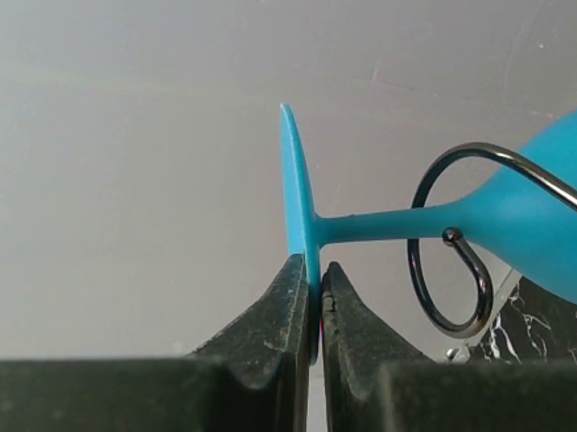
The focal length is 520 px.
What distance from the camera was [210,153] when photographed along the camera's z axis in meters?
0.457

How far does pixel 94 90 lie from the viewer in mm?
406

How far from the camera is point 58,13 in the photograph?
14.48 inches

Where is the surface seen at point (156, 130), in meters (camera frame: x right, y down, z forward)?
(-0.109, -0.071, 0.435)

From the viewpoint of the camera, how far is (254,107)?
17.16 inches

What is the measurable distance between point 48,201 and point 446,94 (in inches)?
14.22

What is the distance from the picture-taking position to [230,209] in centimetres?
49.8

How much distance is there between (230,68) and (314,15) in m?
0.078

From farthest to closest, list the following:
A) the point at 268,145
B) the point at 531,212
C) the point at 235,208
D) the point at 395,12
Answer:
the point at 235,208
the point at 268,145
the point at 395,12
the point at 531,212

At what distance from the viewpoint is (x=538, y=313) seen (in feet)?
1.813

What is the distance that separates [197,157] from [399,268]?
27.0 centimetres

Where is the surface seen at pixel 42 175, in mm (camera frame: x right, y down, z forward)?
(-204, -34, 442)

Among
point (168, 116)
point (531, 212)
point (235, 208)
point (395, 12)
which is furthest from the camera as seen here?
point (235, 208)

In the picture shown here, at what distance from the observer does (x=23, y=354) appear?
55.7cm

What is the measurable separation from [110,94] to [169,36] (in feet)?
0.220

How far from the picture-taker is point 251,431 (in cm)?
4.8

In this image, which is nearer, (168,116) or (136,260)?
(168,116)

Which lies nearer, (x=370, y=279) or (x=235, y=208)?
(x=235, y=208)

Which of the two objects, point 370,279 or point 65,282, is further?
point 370,279

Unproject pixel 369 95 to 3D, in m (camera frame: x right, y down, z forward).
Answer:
(0.070, -0.104, 0.443)

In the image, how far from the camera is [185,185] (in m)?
0.474

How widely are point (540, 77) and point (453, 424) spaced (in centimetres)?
49.6

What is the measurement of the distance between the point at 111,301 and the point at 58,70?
0.246 m
